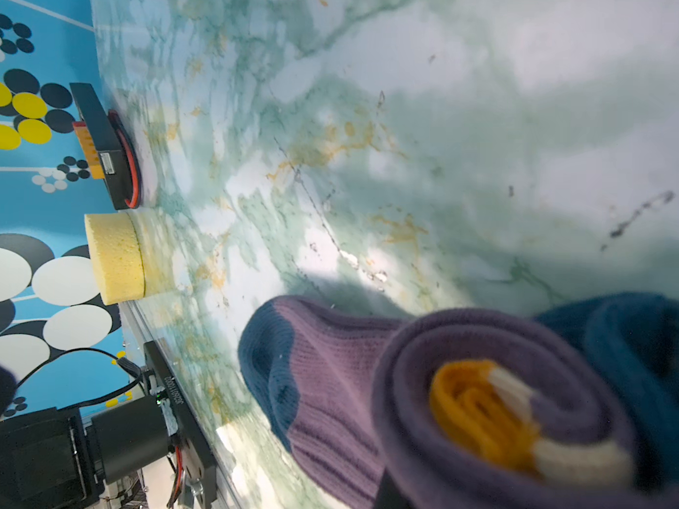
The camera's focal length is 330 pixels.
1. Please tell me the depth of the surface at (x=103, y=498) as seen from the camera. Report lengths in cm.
34.5 cm
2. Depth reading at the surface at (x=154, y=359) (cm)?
43.6 cm
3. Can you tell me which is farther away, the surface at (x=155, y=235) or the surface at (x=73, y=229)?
The surface at (x=73, y=229)
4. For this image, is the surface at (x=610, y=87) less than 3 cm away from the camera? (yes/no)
No
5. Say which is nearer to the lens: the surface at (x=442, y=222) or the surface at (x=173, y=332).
The surface at (x=442, y=222)
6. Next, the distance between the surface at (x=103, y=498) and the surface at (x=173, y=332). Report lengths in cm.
13.9 cm
